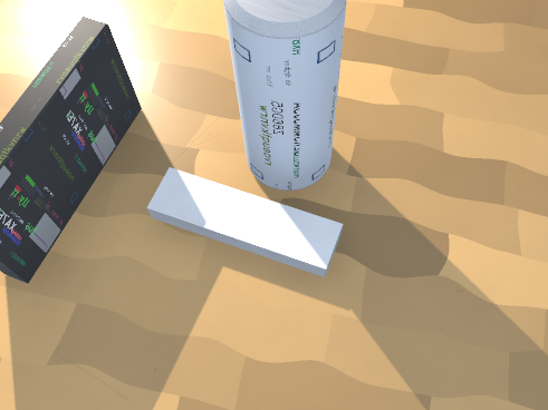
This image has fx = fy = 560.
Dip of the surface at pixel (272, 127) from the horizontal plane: 90 deg
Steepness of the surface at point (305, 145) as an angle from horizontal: 90 deg
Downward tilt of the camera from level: 62 deg
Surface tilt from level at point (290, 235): 0 deg
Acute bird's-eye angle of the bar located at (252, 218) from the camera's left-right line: 21 deg
